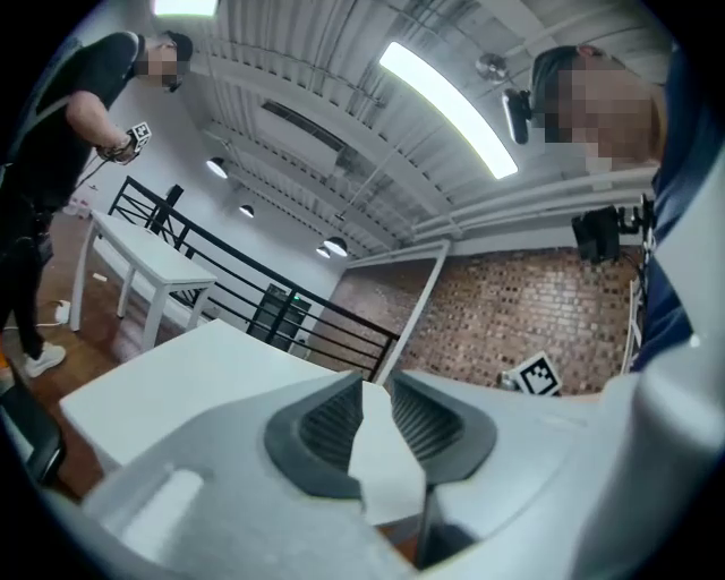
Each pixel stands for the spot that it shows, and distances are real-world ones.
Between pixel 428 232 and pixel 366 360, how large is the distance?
2.159 metres

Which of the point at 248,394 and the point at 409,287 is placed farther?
the point at 409,287

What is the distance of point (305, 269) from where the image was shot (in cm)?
505.9

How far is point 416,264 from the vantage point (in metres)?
2.847

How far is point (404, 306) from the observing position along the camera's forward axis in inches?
100.84

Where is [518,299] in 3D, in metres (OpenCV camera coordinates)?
(1.340, 0.113, 1.207)

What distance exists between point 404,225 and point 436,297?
1589 mm

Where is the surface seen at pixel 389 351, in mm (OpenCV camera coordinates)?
(325, 911, 2289)

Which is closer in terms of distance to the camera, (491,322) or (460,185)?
(491,322)

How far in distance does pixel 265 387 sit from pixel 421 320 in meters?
1.982

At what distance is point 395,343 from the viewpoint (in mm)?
2289

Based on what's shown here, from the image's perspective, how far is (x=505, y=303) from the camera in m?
1.301

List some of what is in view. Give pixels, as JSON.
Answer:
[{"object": "white table", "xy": [170, 374]}]

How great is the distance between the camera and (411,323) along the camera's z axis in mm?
2074

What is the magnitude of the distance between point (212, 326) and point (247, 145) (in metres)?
3.733

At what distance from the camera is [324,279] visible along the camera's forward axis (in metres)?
5.380

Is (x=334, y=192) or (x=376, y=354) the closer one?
(x=376, y=354)

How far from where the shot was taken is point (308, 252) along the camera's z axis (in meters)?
5.056
